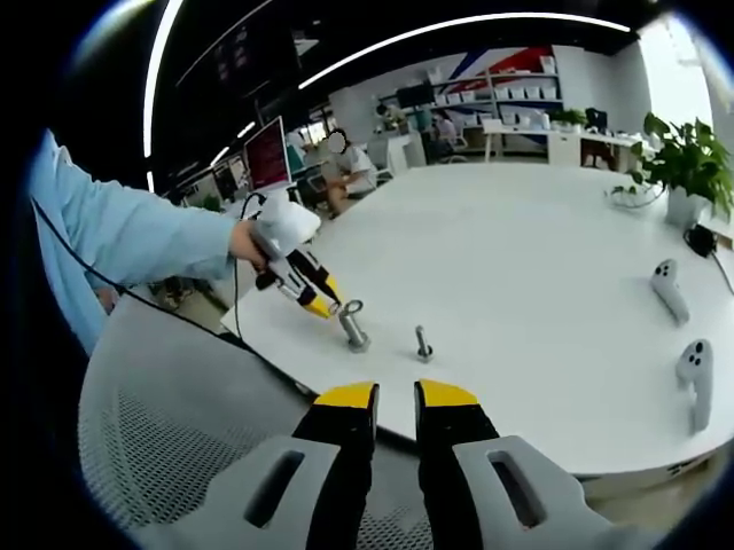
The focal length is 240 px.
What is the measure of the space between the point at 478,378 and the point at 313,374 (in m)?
0.23

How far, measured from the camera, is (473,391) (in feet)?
0.81

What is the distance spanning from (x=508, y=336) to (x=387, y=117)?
16.243 ft

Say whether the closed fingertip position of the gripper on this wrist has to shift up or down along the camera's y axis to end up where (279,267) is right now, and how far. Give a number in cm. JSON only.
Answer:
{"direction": "up", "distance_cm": 6.7}

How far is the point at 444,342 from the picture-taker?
0.32m

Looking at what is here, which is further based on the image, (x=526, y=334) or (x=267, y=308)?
(x=267, y=308)

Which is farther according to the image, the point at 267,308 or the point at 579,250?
the point at 267,308

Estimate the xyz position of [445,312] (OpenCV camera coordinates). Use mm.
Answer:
(95, 56, 361)

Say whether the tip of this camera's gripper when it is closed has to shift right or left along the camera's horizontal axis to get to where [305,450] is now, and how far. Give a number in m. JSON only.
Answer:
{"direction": "left", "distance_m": 0.033}

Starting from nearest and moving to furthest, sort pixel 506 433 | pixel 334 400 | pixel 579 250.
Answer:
pixel 334 400 → pixel 506 433 → pixel 579 250

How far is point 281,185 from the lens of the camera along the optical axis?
2.461ft

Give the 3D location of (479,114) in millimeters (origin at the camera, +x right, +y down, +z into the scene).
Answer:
(2102, -3536, 4128)

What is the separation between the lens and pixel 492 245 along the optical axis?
468 millimetres

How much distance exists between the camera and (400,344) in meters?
0.34

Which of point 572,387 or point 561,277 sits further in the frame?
point 561,277

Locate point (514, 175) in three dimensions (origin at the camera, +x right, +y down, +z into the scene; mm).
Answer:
(516, -395, 801)

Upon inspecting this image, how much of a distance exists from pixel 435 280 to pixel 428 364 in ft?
0.58

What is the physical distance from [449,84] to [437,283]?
5877 mm

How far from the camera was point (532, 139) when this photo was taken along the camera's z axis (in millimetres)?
3756

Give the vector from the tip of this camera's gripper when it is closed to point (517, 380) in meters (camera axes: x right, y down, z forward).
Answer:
(0.146, 0.068, 0.107)

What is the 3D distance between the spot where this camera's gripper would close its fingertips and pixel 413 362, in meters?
0.19

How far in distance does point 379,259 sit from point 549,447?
1.565ft

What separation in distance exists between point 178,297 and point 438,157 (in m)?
5.81

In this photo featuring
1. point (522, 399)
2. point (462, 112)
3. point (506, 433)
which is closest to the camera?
point (506, 433)

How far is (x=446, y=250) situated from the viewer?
1.642 feet

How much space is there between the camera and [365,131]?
4.99 m

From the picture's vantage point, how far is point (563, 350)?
23.9cm
